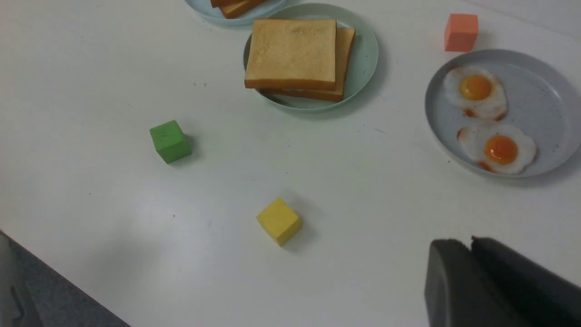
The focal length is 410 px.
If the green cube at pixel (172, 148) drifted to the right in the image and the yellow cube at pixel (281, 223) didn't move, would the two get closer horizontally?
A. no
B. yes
B. yes

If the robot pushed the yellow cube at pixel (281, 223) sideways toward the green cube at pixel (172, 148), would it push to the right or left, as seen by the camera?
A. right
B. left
B. left

